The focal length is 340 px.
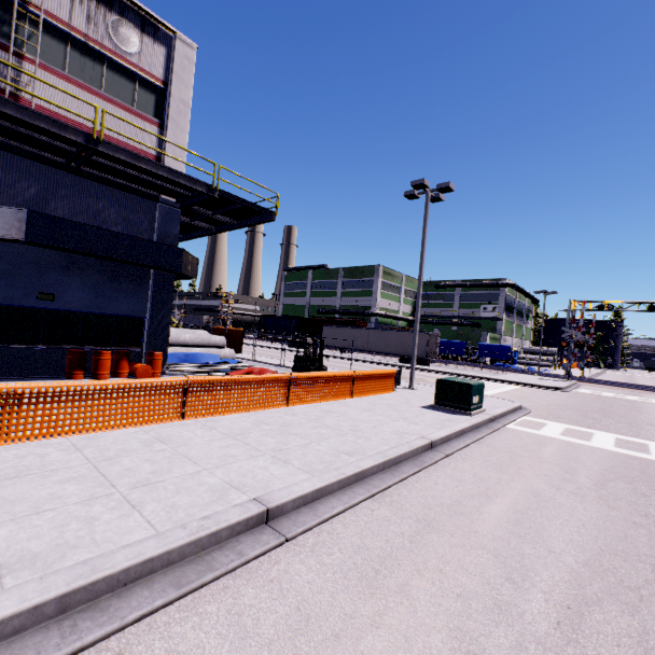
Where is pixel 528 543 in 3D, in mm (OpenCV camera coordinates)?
(2766, 2971, 4654)

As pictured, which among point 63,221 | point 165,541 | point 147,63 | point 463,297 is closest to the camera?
point 165,541

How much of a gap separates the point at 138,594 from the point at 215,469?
244cm

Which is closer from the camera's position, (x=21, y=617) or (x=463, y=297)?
(x=21, y=617)

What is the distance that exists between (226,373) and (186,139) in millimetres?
10798

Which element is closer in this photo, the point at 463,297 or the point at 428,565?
the point at 428,565

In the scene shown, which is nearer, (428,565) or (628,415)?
(428,565)

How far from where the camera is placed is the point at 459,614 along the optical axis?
131 inches

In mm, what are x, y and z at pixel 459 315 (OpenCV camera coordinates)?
(25191, -2320, 65249)

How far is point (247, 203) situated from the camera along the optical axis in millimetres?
15140

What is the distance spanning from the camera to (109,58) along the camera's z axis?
544 inches

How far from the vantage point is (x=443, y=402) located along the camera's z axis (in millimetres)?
12381

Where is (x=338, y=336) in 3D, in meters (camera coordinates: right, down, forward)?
(1.49, 1.19, 43.84)

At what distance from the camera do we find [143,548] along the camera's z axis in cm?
348

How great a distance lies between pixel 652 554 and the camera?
464 centimetres

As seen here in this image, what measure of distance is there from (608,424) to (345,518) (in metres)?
14.1

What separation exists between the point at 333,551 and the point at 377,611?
96cm

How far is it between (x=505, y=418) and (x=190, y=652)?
41.7 ft

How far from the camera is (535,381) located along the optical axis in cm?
2776

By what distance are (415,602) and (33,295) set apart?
49.0 feet

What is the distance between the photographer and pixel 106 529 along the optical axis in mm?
3792

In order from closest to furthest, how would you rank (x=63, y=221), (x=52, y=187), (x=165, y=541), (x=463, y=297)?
(x=165, y=541)
(x=63, y=221)
(x=52, y=187)
(x=463, y=297)

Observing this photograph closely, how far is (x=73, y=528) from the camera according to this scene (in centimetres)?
377
